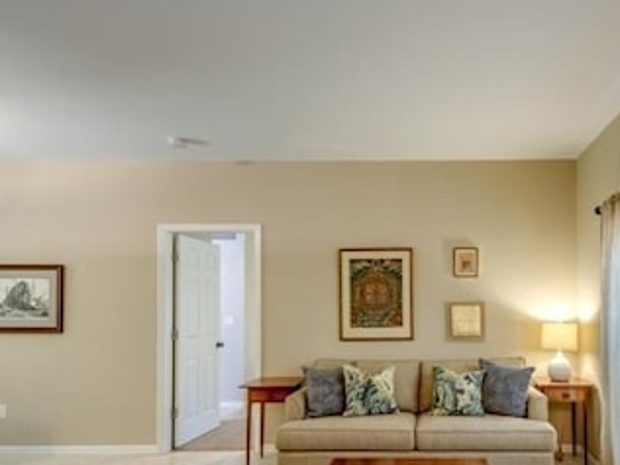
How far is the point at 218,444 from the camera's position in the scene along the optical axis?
16.7 feet

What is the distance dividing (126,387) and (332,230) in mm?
2298

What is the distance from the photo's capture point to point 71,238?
5.33 metres

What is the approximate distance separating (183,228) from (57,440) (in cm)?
217

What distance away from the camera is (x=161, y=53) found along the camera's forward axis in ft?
9.84

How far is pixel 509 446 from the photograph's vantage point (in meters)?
3.25

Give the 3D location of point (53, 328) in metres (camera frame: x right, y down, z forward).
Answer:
(-2.17, 0.89, 5.25)

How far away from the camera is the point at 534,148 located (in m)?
4.12

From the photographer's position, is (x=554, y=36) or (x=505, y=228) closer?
(x=554, y=36)

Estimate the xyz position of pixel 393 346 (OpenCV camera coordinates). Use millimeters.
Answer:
(760, 1017, 4546)

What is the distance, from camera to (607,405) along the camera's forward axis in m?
3.24

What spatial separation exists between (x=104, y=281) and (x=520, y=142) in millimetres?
3838

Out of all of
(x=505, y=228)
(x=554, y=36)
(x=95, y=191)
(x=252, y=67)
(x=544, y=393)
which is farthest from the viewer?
(x=95, y=191)

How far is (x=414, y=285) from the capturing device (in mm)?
4567

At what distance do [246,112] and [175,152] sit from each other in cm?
133

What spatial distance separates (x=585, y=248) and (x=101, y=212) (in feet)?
14.0

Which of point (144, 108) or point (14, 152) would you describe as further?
point (14, 152)

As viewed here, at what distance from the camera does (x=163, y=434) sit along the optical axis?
4924 millimetres

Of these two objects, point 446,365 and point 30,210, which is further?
point 30,210

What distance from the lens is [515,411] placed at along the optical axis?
3544 mm

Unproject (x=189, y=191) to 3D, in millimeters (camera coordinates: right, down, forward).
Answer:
(-1002, -340, 5174)

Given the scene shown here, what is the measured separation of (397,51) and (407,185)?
82.7 inches

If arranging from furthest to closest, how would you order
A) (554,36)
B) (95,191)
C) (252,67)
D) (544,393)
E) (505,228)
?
(95,191) > (505,228) > (544,393) > (252,67) > (554,36)
